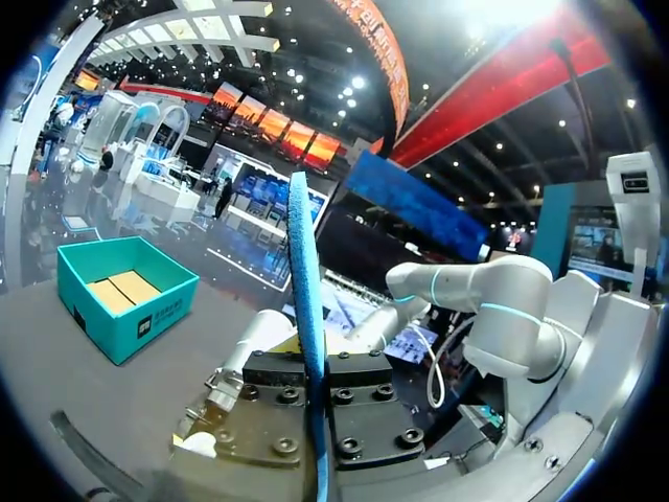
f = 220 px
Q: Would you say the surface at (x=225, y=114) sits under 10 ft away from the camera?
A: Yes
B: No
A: B
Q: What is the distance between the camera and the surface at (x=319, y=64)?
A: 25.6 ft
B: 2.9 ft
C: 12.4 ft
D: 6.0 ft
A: C
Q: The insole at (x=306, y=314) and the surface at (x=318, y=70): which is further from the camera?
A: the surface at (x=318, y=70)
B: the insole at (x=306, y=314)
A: A
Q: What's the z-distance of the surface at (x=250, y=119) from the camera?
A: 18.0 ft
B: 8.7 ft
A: A
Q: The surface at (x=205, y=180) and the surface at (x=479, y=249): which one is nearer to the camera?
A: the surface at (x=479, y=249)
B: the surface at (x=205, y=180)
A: A
